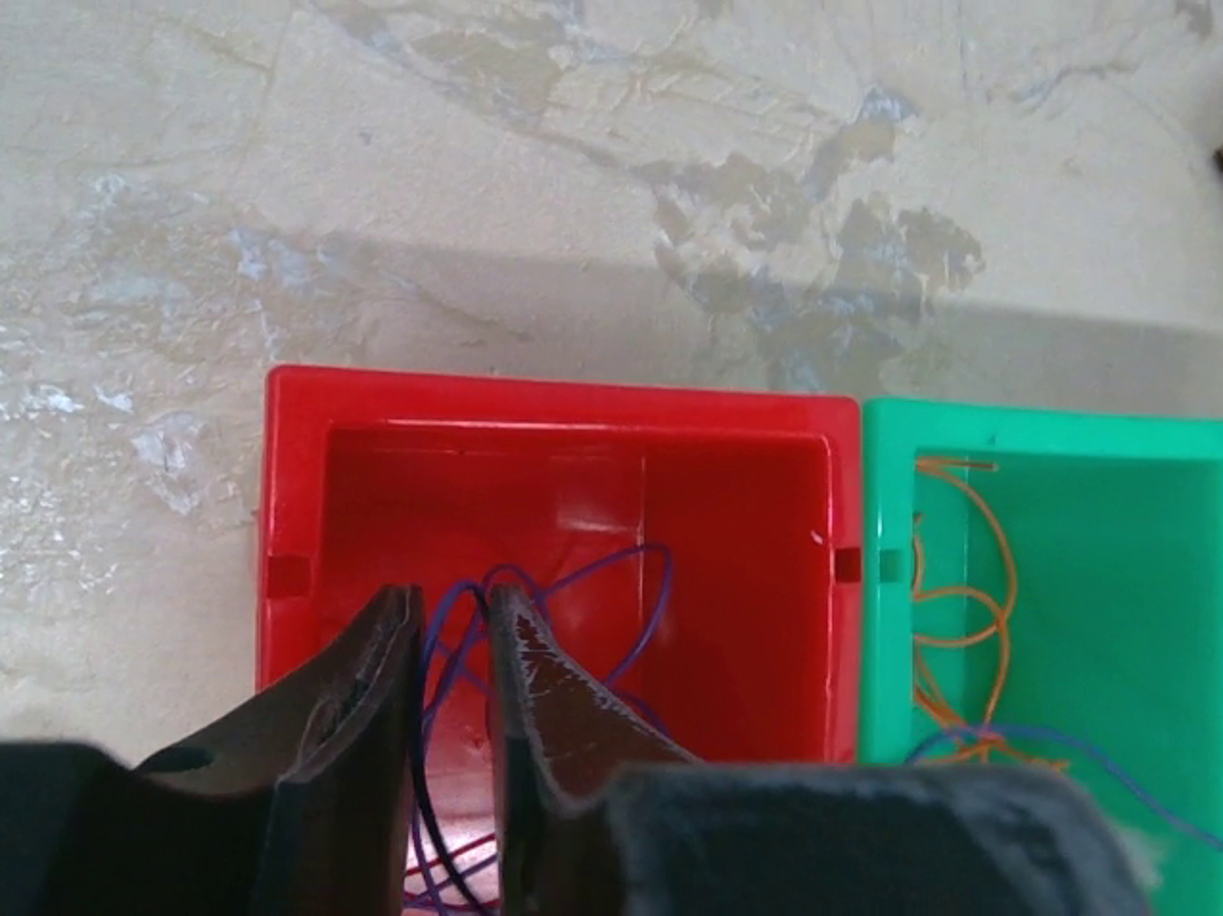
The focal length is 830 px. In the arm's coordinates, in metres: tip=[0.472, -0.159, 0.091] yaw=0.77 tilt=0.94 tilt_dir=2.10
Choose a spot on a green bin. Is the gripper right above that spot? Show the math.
Green bin: pixel (1120, 493)
Where the gripper would land: (380, 577)
Offset right in the picture ≈ 0.196 m
Offset up in the picture ≈ 0.023 m
Picture right, in the arm's axes = (cos(yaw), sin(yaw)) = (cos(0.77), sin(0.77)) = (0.718, 0.696)
Picture up, in the arm's axes = (-sin(yaw), cos(yaw)) = (-0.696, 0.718)
Move = offset right × picture right + offset up × picture up = 0.196 × (0.718, 0.696) + 0.023 × (-0.696, 0.718) = (0.125, 0.153) m
Goal = tip + move = (0.472, -0.159) + (0.125, 0.153) = (0.597, -0.006) m
Distance to move = √(0.125² + 0.153²) = 0.198 m
Lined up (within 0.02 m)? 0.198 ≥ 0.02, so no
